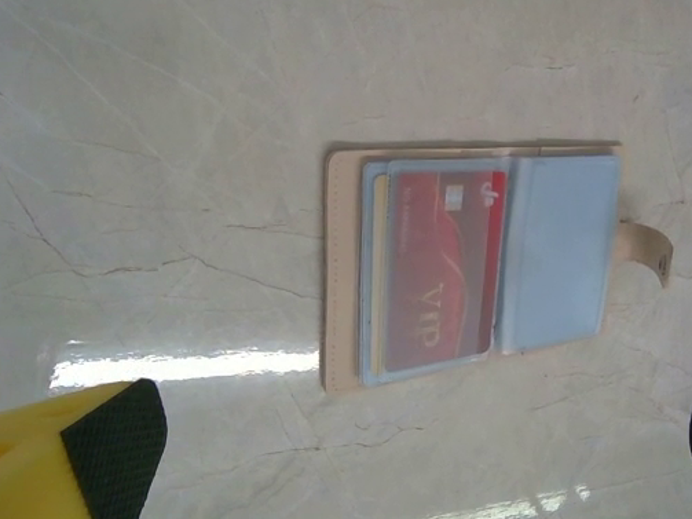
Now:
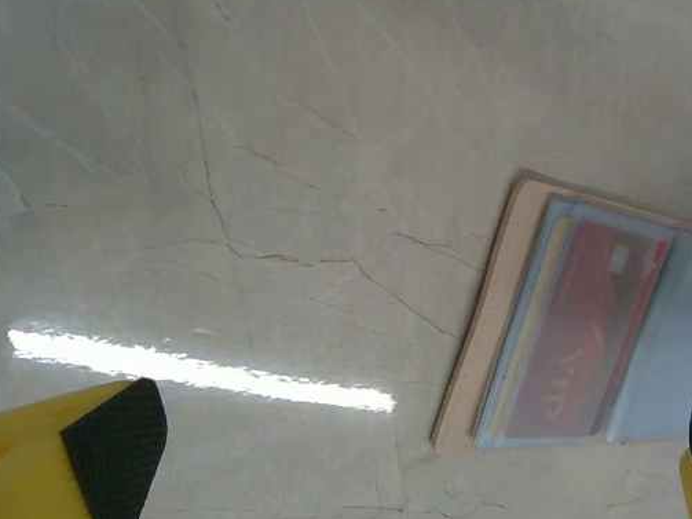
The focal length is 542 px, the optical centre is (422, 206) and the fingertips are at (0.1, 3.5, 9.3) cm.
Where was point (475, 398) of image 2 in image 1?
[350, 344]
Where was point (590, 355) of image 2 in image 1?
[454, 286]
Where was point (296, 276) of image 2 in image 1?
[144, 280]
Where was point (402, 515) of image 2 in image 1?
[320, 452]
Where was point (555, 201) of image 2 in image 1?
[367, 164]
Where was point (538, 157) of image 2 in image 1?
[345, 128]
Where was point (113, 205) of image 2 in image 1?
out of view
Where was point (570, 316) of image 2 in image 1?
[418, 258]
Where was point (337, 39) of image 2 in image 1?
[108, 81]
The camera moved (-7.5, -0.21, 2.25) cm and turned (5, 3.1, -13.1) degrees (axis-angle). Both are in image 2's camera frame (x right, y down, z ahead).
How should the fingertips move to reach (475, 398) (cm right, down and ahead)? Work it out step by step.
In image 1: (350, 344)
Lens distortion: small
Without the rotation = (350, 344) rotated by (-5, -3.1, 13.1) degrees = (282, 373)
Shift in x = 282 - 475 = -193 px
Pixels from centre = 282 - 422 = -140 px
Depth = (focal length * move right - pixels from centre * move ahead) / shift = (542 * (-7.5) - (-140) * 2.25) / (-193) = (-4065 - (-315)) / (-193) = -3750 / (-193) = 19.4 cm
Right of the camera = (x - centre x) * depth / focal length = (475 - 422) * 19.4 / 542 = 1.9 cm
Down from the camera = (y - centre y) * depth / focal length = (398 - 206) * 19.4 / 542 = 6.9 cm
Offset = (right, down, depth) - fingertips = (1.9, 6.9, 19.4) - (0.1, 3.5, 9.3) = (1.8, 3.4, 10.1) cm
Would closing now pinch that exact spot? no
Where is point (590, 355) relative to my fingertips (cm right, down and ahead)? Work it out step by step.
In image 1: (454, 286)
Lens distortion: small
Without the rotation = (454, 286) rotated by (-5, -3.1, 13.1) degrees = (400, 337)
Shift in x = 400 - 590 = -190 px
Pixels from centre = 400 - 422 = -22 px
Depth = (focal length * move right - pixels from centre * move ahead) / shift = (542 * (-7.5) - (-22) * 2.25) / (-190) = (-4065 - (-49.5)) / (-190) = -4015.5 / (-190) = 21.1 cm
Right of the camera = (x - centre x) * depth / focal length = (590 - 422) * 21.1 / 542 = 6.5 cm
Down from the camera = (y - centre y) * depth / focal length = (355 - 206) * 21.1 / 542 = 5.8 cm
Offset = (right, down, depth) - fingertips = (6.5, 5.8, 21.1) - (0.1, 3.5, 9.3) = (6.4, 2.3, 11.8) cm
Would closing now pinch that exact spot? no
